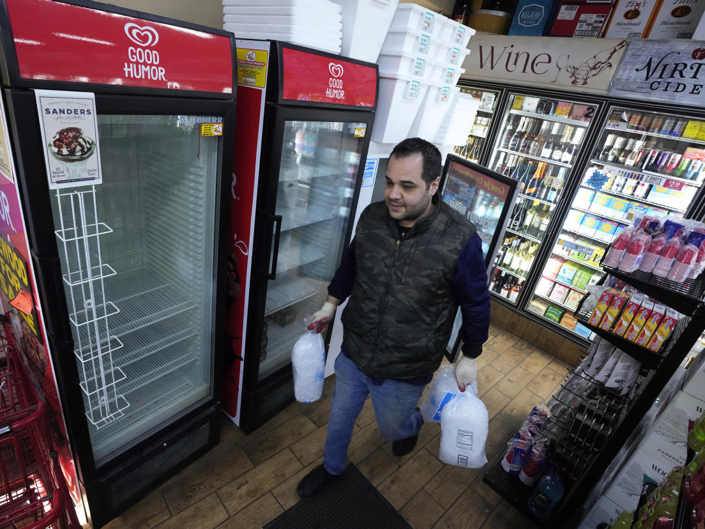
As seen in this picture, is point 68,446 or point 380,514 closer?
point 68,446

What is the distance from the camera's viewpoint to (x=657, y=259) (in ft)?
6.39

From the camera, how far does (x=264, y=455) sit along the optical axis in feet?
7.75

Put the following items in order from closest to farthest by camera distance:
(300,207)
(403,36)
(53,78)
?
(53,78)
(403,36)
(300,207)

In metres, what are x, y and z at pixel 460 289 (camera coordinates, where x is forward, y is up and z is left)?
(1.68, -0.10, -0.46)

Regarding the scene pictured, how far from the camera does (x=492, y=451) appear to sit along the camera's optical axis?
271 centimetres

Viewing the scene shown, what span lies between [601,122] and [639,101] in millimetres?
293

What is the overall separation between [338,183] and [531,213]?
9.31 feet

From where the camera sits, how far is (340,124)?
219 cm

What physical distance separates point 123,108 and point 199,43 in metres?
0.35

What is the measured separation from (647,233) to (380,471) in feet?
6.58

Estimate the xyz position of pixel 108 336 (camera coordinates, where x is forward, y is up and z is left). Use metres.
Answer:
(1.50, -0.28, 0.95)

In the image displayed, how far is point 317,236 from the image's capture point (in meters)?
2.60

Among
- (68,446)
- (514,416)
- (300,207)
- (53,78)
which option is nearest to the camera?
(53,78)

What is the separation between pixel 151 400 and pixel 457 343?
193 cm

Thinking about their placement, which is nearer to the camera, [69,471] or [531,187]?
[69,471]

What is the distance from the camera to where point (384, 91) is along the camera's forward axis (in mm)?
2178

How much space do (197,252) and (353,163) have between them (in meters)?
1.01

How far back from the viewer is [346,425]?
2.05 metres

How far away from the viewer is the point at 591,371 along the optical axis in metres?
2.25

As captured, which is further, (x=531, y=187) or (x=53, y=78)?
(x=531, y=187)

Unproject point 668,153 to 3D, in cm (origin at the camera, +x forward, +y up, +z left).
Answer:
(350, 98, -281)

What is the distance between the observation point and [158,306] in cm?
203
